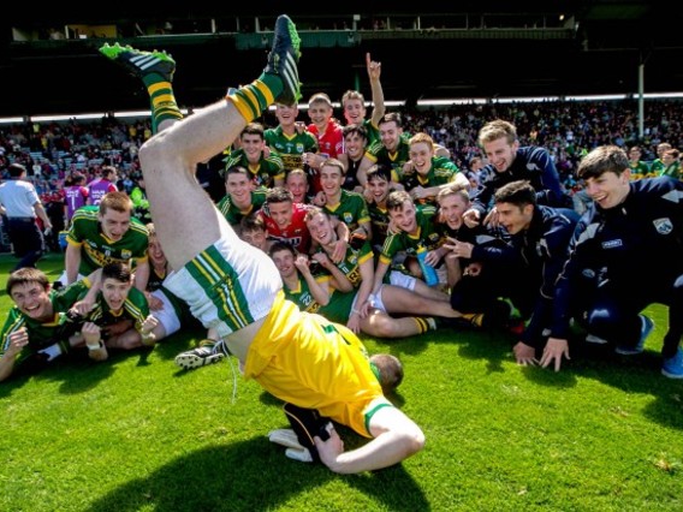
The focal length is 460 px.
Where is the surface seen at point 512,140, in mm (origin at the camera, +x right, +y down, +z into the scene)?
(1716, -1162, 4604)

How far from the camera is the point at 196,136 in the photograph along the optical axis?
92.2 inches

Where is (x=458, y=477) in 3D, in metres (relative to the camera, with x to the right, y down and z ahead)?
(0.59, 1.12, 2.33)

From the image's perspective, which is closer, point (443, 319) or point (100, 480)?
point (100, 480)

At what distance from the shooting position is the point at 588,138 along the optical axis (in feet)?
86.8

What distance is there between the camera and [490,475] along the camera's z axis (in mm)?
2344

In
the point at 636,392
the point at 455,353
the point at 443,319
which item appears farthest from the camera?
the point at 443,319

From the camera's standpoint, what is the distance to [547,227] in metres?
3.85

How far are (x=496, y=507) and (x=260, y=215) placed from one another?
369 cm

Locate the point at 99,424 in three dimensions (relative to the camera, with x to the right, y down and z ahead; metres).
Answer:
(-1.62, 1.13, 3.09)

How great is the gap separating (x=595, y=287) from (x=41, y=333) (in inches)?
192

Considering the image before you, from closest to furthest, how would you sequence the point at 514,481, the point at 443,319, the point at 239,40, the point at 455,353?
the point at 514,481 < the point at 455,353 < the point at 443,319 < the point at 239,40

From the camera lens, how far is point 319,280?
15.7 ft

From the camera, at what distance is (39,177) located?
21357 millimetres

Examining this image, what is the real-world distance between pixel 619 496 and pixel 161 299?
4363mm

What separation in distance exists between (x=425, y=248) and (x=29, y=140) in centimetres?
2672

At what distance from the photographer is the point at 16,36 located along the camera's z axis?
22241 mm

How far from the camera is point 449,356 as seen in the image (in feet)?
12.6

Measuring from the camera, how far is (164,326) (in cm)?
477

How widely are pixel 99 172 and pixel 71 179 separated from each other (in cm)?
1046

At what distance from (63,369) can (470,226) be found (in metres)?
3.97

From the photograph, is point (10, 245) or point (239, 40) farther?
point (239, 40)
